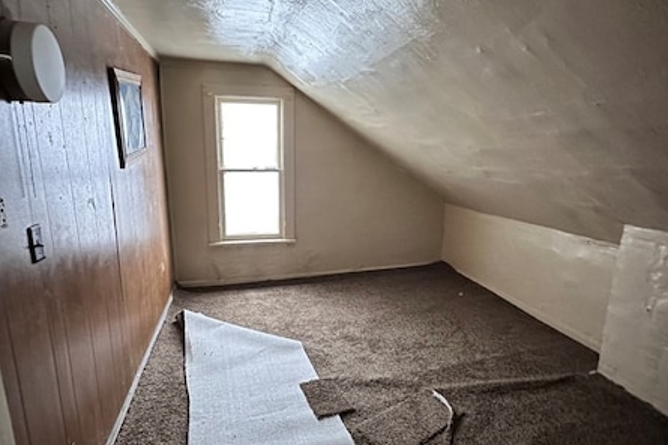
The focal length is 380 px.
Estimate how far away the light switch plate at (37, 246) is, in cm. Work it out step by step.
Endpoints: (33, 224), (39, 263)
Actual size ≈ 11.7 cm
Size in the image = √((39 - 33)² + (263 - 224)²) = 39 px
Depth = focal length · actual size / size in the image = 380 · 11.7 / 39 = 114.0 cm
